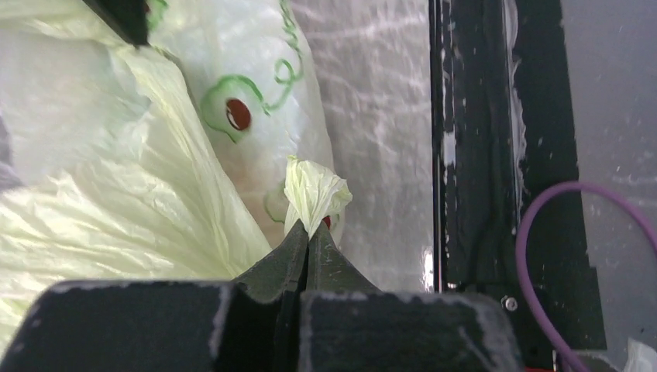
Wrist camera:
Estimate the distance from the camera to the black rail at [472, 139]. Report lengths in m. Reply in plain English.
0.303 meters or so.
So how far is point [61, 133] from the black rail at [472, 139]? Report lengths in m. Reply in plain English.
They're about 0.372 meters apart.
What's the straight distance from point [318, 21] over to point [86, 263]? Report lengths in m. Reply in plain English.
About 0.284 meters.
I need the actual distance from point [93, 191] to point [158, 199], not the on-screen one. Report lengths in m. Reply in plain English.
Somewhere around 0.043 meters.
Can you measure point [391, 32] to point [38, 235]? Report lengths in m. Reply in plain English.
Around 0.328 meters, point to point.
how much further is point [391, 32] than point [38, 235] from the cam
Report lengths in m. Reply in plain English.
I'd say 0.116 meters.
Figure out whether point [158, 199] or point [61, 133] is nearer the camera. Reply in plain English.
Point [158, 199] is in front.
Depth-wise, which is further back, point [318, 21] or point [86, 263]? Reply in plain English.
Point [318, 21] lies farther out.
